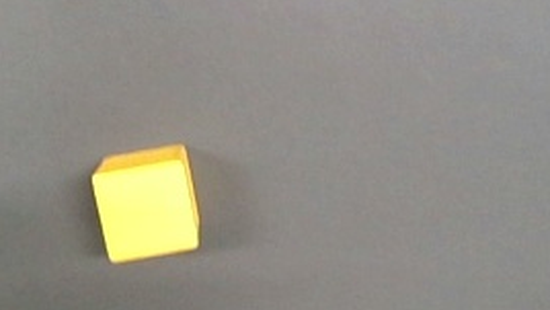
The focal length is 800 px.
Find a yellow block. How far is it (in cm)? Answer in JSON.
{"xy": [146, 185], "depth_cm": 43.5}
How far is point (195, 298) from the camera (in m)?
0.50
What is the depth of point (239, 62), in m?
0.47
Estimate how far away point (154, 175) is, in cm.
43.4
